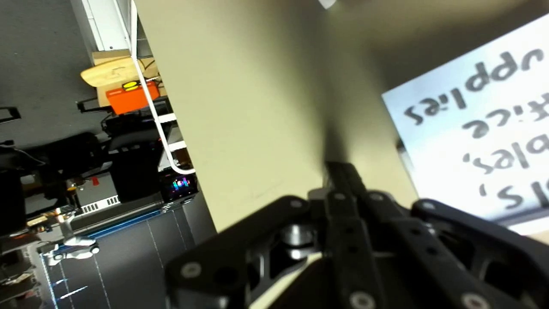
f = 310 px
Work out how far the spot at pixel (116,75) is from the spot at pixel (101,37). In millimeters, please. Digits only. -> 132
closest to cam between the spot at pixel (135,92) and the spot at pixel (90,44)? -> spot at pixel (90,44)
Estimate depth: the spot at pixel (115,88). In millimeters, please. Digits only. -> 1140
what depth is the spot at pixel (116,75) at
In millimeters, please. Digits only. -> 1063
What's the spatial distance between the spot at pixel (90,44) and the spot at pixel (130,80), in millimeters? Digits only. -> 165
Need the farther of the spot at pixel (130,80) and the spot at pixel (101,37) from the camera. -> spot at pixel (130,80)
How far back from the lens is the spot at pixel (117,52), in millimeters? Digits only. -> 986
